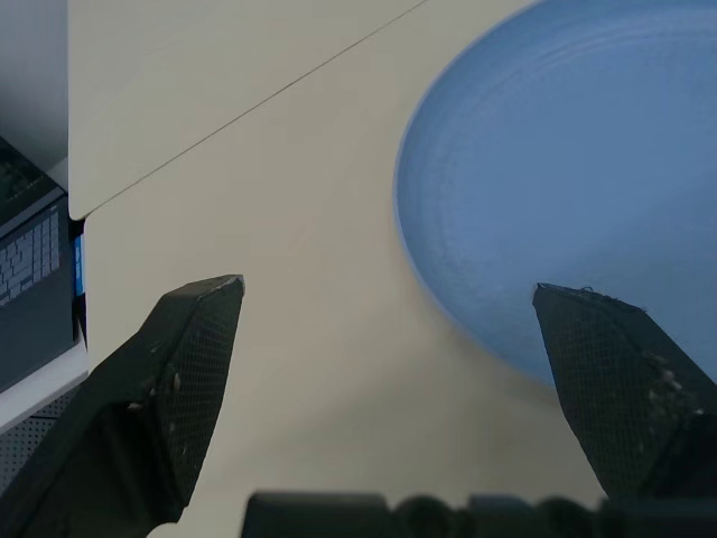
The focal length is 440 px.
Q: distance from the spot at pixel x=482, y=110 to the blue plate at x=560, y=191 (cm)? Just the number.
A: 5.6
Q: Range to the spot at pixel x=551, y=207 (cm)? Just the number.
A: 17.5
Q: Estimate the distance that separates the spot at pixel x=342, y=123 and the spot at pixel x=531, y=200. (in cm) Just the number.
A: 11.3
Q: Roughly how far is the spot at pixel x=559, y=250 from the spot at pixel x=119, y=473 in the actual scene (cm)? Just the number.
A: 15.6
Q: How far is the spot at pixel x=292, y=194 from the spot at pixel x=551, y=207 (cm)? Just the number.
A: 12.7
